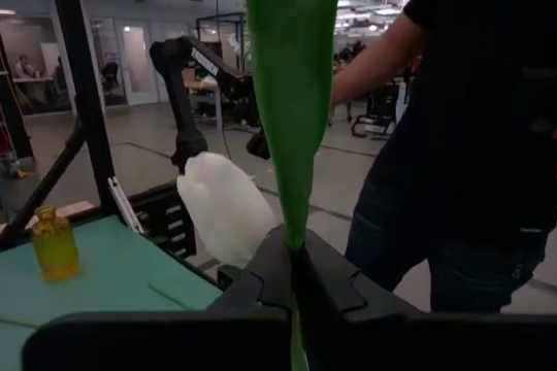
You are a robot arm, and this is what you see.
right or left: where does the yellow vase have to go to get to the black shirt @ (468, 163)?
right

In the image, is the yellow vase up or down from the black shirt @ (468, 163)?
down

